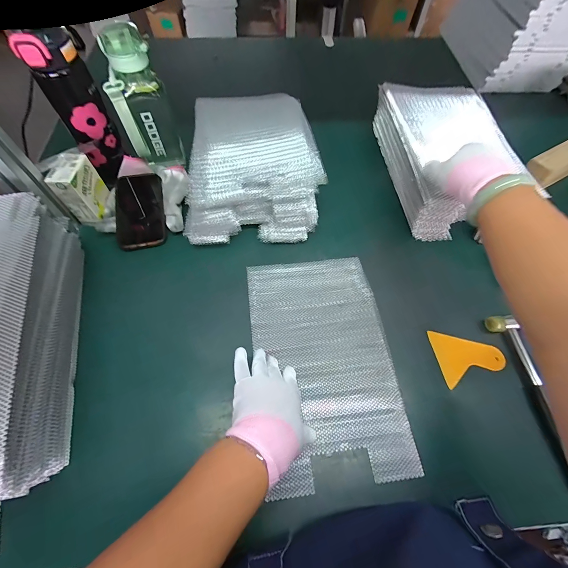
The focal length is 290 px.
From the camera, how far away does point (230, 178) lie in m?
0.485

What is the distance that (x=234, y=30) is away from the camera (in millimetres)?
1946

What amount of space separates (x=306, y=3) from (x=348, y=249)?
2098mm

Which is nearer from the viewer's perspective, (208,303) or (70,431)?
(70,431)

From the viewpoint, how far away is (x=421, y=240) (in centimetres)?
53.9

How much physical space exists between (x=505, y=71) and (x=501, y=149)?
375mm

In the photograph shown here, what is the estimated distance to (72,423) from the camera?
0.381m

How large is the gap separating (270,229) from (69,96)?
1.220ft

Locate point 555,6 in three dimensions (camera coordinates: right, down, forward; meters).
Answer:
(0.582, -0.595, 0.625)

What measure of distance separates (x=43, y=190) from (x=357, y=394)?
0.565 metres

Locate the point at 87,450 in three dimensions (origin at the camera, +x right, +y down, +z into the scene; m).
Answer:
(-0.254, 0.215, 0.376)

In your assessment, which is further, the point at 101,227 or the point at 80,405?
the point at 101,227

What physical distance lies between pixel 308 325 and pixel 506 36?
0.850 meters

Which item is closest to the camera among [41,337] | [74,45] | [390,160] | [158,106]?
[41,337]

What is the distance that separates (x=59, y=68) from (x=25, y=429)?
475mm

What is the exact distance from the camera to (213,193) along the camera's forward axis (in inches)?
18.65

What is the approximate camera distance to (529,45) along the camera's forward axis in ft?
2.228

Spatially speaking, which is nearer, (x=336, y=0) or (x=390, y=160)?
(x=390, y=160)

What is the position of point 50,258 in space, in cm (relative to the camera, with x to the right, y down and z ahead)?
(-33.3, -3.6, 41.4)

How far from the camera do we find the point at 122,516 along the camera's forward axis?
381mm

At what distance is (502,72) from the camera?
728mm

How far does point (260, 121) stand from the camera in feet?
1.787

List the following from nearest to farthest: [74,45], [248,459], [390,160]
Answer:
1. [248,459]
2. [74,45]
3. [390,160]
